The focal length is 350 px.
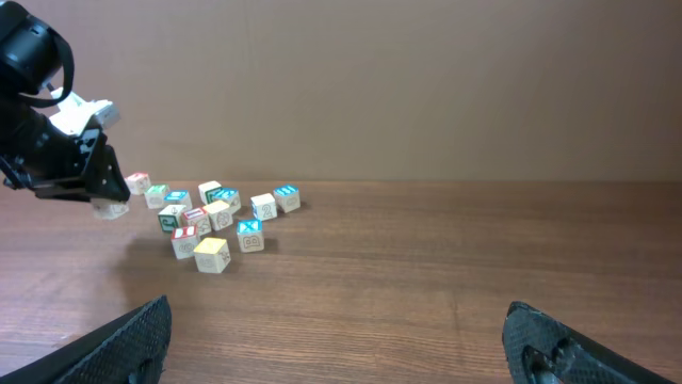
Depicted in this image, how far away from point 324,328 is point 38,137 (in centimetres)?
33.2

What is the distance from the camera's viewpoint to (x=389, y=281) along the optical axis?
14.92 inches

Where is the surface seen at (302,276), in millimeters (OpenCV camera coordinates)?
(-40, 97, 392)

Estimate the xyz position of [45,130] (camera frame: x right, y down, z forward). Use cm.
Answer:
(-28.9, -6.0, 33.8)

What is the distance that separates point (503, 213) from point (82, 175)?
525 mm

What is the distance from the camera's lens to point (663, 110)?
20.39 inches

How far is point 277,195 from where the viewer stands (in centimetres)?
52.9

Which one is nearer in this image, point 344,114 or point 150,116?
point 344,114

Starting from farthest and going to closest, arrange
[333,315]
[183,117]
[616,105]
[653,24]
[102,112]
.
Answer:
1. [183,117]
2. [616,105]
3. [653,24]
4. [102,112]
5. [333,315]

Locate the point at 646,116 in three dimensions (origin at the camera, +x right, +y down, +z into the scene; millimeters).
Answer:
(473, -114, 524)

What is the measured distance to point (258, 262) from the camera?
419 mm

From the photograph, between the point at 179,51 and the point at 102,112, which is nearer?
the point at 102,112

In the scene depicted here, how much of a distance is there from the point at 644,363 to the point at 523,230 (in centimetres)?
19.7

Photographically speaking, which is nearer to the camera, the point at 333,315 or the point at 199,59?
the point at 333,315

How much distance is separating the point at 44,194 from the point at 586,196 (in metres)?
0.723

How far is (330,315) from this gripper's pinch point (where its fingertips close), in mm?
258

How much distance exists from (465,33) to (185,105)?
47.5 centimetres

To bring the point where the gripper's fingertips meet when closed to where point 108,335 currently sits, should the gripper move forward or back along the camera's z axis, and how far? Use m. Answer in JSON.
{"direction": "back", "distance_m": 0.024}

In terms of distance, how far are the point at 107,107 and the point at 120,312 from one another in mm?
247

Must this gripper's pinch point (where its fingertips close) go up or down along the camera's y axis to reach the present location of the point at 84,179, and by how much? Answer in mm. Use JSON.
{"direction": "up", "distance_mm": 47}

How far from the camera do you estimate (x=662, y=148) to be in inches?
21.31

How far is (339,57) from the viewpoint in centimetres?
54.3

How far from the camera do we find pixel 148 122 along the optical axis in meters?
0.635

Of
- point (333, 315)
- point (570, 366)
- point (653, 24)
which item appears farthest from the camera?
point (653, 24)

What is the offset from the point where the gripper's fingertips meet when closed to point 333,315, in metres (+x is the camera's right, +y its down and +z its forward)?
(-0.004, 0.087, 0.243)

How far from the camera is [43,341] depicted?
0.324 m

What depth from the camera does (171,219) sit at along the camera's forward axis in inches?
19.32
